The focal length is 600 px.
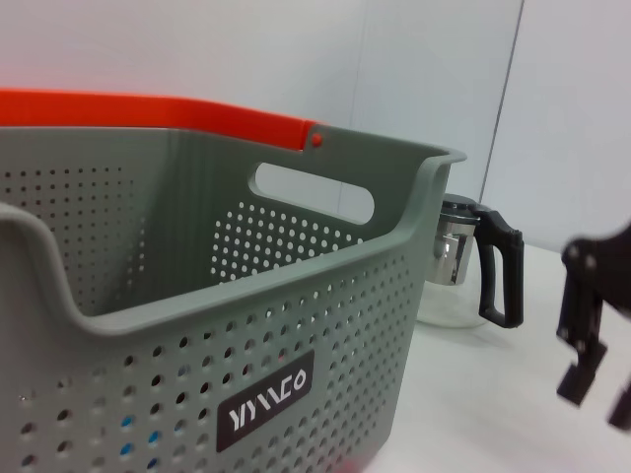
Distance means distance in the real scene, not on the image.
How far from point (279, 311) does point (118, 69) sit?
0.287m

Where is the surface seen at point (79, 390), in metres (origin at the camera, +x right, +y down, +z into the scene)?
(-0.065, 0.042, 0.170)

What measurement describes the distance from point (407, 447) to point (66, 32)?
359mm

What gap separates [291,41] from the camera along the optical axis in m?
0.565

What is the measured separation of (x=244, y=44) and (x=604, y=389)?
428 millimetres

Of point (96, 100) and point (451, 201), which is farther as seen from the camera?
point (451, 201)

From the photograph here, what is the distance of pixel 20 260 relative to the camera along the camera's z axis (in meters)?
0.142

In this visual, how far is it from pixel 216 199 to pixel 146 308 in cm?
31.2

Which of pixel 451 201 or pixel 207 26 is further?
pixel 451 201

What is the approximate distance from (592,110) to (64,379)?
2.917ft

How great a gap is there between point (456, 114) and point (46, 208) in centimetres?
61.2

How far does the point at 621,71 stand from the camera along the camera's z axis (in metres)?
0.848

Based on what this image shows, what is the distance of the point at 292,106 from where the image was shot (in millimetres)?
591

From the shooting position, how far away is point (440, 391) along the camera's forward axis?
0.479 meters

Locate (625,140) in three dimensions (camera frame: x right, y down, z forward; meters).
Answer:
(0.450, -0.143, 0.863)

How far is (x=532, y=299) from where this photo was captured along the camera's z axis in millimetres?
716

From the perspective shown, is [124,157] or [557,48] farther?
[557,48]

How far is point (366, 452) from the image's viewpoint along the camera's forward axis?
0.354 metres

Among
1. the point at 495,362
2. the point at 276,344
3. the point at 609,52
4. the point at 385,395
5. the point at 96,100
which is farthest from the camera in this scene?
the point at 609,52

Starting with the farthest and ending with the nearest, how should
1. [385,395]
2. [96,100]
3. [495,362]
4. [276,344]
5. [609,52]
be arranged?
[609,52], [495,362], [96,100], [385,395], [276,344]

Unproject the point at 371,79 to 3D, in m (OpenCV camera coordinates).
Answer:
(0.069, -0.182, 0.677)

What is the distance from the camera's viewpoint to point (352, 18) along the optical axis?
621 millimetres

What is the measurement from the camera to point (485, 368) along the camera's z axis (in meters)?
0.529
